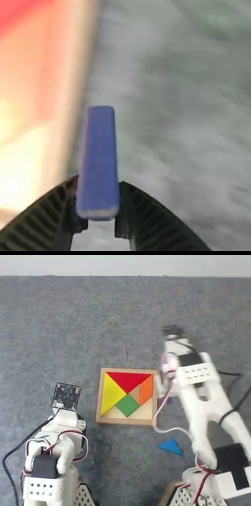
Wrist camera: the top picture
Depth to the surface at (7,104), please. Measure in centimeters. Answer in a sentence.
From the viewpoint of this photo, the surface at (7,104) is 14.5 centimeters away.
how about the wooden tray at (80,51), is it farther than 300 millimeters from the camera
nope
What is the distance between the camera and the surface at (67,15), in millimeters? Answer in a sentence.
The surface at (67,15) has a depth from the camera of 133 millimeters.
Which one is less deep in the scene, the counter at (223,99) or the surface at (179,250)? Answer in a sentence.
Comparing how far the counter at (223,99) and the surface at (179,250) are from the camera, the nearer is the surface at (179,250).
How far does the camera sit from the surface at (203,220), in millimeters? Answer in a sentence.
The surface at (203,220) has a depth from the camera of 169 millimeters.
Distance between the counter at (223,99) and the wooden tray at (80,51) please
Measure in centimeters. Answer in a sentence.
A straight line from the counter at (223,99) to the wooden tray at (80,51) would be 6.1 centimeters long.
